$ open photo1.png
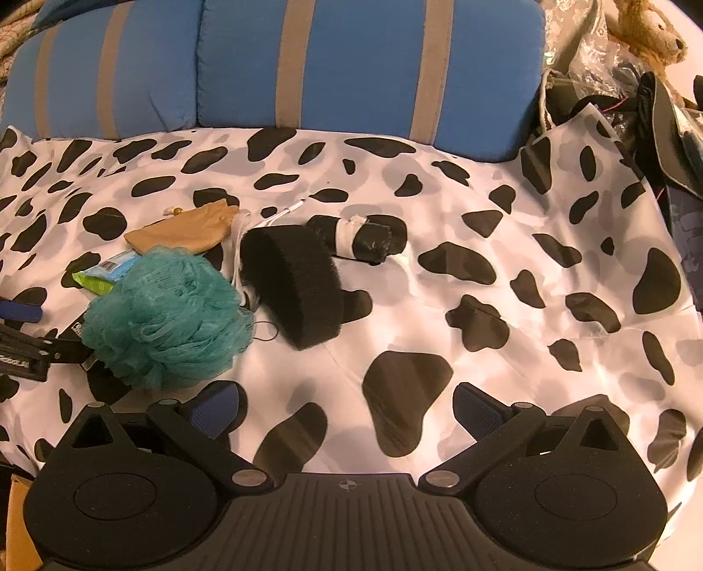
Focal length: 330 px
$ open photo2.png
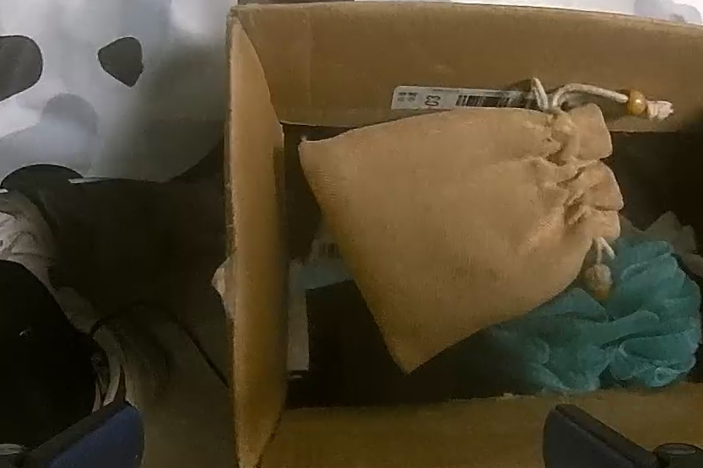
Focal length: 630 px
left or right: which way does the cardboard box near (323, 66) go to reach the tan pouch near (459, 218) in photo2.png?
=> right
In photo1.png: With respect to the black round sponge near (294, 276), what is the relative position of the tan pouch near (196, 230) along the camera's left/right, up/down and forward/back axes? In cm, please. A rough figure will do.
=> 12 centimetres left / 6 centimetres up / 8 centimetres forward
